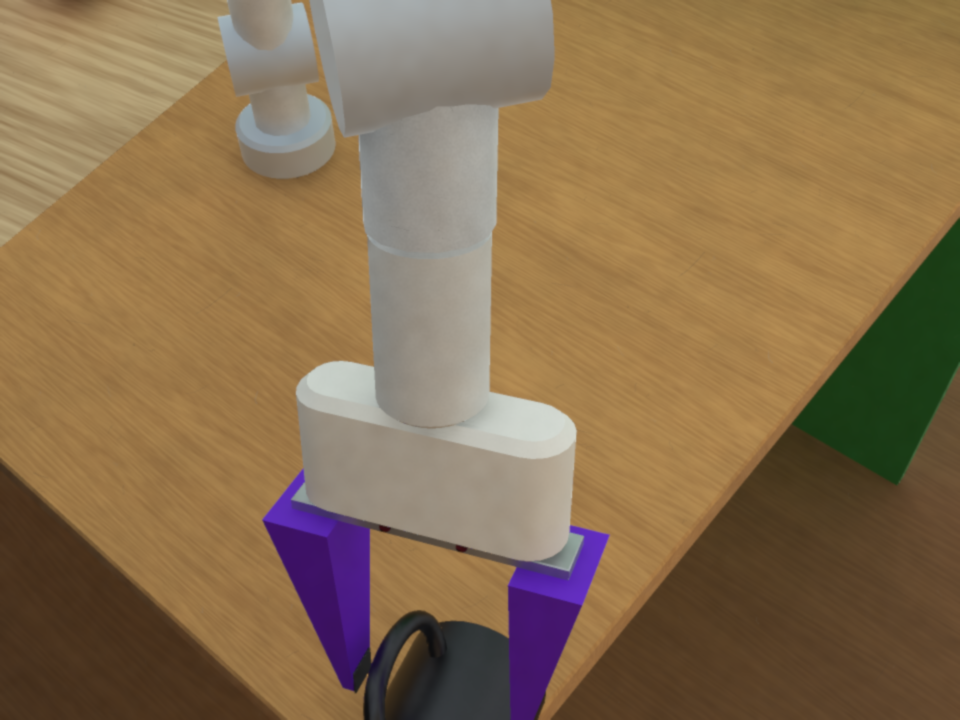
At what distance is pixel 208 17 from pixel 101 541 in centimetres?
57.7

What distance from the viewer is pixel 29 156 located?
935 mm

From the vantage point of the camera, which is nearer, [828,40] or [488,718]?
[488,718]

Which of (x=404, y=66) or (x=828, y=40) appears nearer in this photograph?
(x=404, y=66)

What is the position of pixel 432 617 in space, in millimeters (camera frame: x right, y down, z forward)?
(-24, 128, 546)

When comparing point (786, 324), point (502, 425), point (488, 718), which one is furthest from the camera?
point (786, 324)

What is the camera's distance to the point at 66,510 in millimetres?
712

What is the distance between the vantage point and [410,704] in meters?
0.526

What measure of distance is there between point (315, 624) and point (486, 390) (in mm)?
159

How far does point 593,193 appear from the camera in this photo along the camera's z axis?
0.891 meters

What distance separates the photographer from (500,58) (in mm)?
327

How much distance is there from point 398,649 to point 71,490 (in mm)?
314

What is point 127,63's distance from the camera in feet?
3.333

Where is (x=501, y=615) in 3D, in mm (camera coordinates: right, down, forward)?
(13, 154, 658)

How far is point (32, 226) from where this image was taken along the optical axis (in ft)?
2.891

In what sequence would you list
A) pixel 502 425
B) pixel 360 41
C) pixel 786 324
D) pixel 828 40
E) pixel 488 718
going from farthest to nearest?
pixel 828 40 > pixel 786 324 > pixel 488 718 > pixel 502 425 > pixel 360 41

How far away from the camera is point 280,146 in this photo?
2.898 ft

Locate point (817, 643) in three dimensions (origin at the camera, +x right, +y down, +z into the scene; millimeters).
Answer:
(479, 402, 1553)

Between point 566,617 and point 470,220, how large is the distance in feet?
0.550

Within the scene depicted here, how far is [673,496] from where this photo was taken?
2.323 feet

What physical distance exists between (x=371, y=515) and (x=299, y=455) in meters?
0.299

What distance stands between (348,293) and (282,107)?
0.167 m

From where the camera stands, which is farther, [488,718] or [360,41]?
[488,718]
